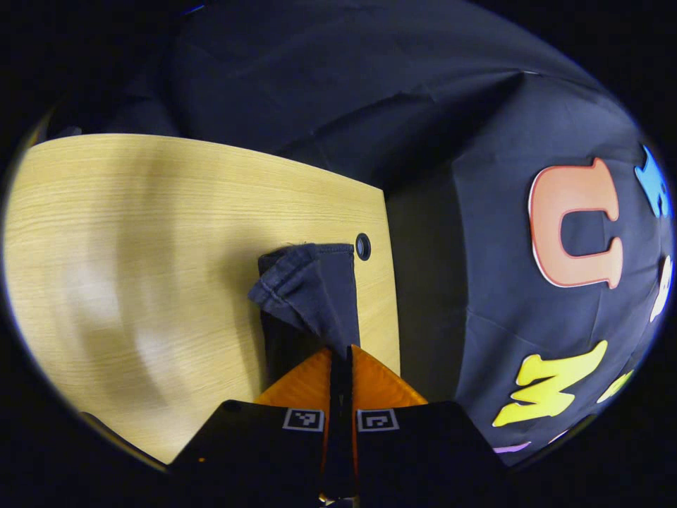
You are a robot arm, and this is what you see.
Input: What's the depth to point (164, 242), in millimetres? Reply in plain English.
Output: The camera depth at point (164, 242) is 150mm.
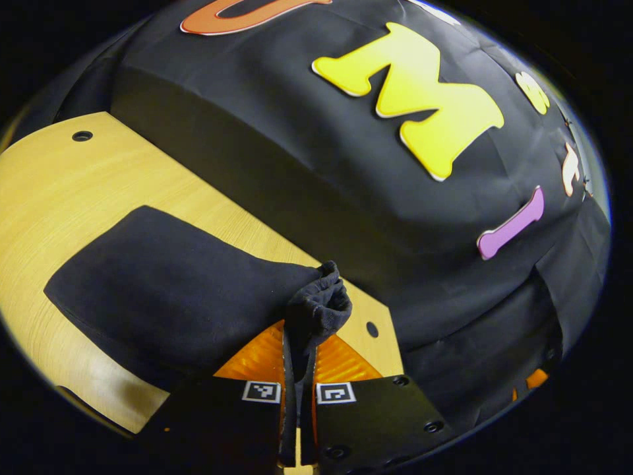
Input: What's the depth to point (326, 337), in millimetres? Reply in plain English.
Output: The camera depth at point (326, 337) is 110mm.
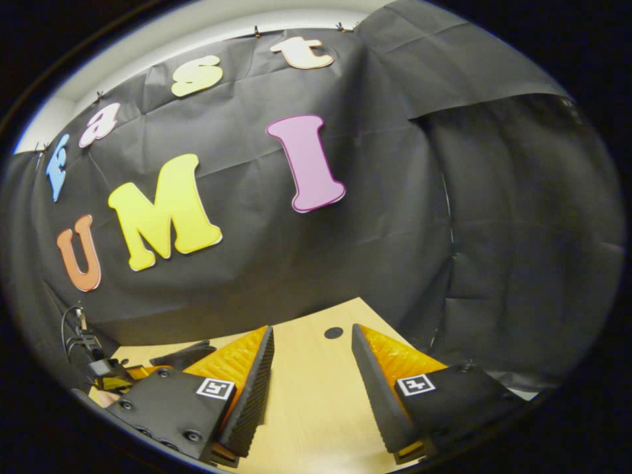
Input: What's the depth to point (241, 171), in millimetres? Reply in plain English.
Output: The camera depth at point (241, 171) is 526mm.
